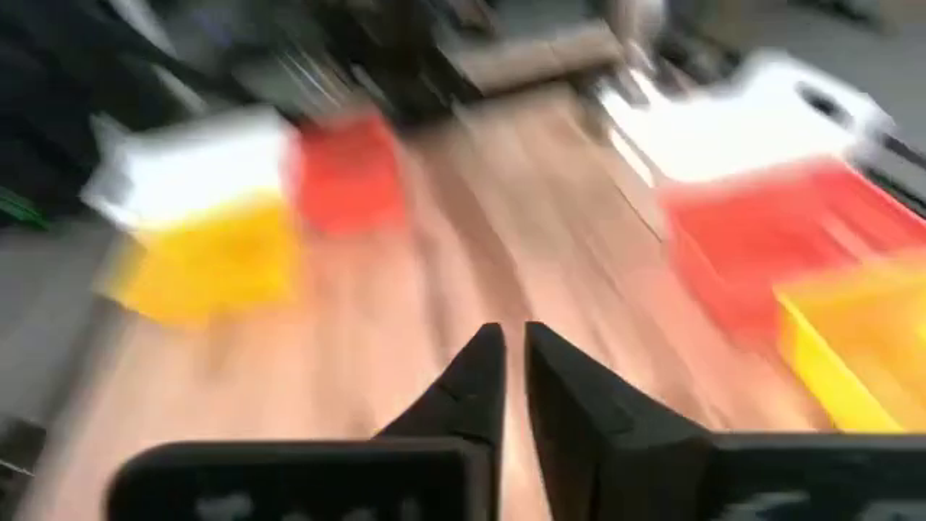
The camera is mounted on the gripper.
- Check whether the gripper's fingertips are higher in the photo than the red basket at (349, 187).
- No
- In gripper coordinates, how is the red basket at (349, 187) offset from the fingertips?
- 0.144 m to the left; 0.047 m down; 0.401 m forward
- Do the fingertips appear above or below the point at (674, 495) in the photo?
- Above
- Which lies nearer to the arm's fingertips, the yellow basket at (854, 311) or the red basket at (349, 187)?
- The yellow basket
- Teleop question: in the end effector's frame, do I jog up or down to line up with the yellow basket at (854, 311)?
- Down
